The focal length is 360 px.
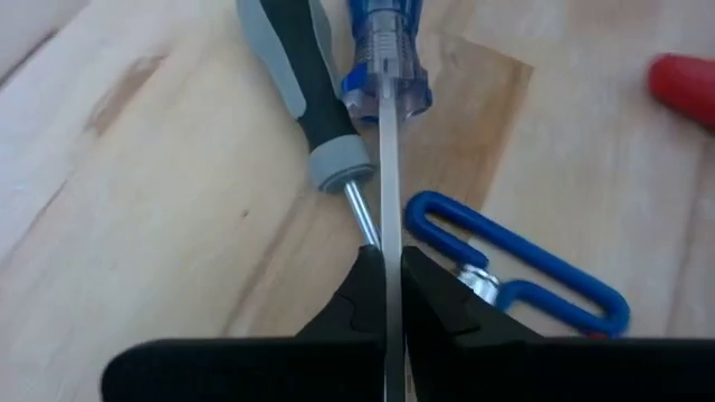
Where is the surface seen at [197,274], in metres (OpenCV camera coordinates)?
(-0.054, 0.023, 0.118)

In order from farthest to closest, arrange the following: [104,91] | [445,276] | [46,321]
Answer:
[104,91] → [46,321] → [445,276]

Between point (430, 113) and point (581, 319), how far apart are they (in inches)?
3.47

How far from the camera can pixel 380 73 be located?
11.1 cm

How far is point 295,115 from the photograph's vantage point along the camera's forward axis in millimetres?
122

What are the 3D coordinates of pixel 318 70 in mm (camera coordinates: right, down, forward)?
(-15, -44, 121)

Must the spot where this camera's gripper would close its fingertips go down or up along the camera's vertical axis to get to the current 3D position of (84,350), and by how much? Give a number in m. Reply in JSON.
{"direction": "down", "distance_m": 0.027}

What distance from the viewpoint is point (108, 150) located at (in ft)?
0.430

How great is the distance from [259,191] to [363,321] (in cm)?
7.8

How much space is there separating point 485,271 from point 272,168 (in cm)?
8.2

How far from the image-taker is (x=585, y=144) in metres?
0.139

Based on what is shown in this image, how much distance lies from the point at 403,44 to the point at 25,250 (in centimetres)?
14.2

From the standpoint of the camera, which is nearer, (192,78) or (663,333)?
(663,333)

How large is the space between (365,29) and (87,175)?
11.1 centimetres

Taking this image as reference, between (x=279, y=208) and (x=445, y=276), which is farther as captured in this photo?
(x=279, y=208)

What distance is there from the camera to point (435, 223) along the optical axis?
0.125 m

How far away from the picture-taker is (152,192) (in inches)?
4.98

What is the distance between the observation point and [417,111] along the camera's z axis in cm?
12.3

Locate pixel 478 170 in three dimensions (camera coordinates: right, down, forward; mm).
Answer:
(43, -12, 134)

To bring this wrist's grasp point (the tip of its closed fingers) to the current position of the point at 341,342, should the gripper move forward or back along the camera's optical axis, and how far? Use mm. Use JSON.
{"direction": "back", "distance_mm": 74}

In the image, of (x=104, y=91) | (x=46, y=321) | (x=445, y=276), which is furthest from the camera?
(x=104, y=91)

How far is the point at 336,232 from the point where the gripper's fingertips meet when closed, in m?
0.026

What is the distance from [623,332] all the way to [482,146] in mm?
76

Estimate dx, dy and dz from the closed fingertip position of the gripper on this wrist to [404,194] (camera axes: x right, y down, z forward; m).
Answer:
(0.005, -0.022, 0.021)

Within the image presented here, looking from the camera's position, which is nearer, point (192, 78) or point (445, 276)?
point (445, 276)

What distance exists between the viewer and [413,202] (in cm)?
12.2

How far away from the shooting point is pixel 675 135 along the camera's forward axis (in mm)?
141
